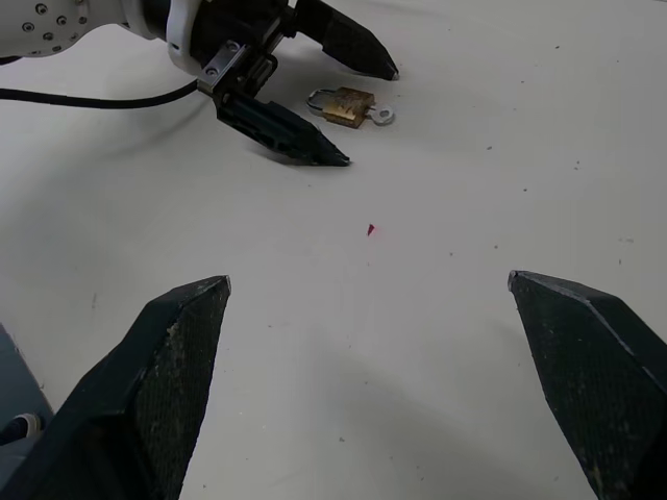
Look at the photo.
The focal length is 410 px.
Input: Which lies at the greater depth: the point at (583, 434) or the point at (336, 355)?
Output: The point at (336, 355) is the farther one.
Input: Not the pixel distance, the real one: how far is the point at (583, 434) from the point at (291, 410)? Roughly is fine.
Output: Looks like 4 inches.
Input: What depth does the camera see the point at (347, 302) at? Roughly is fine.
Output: Depth: 7 inches.
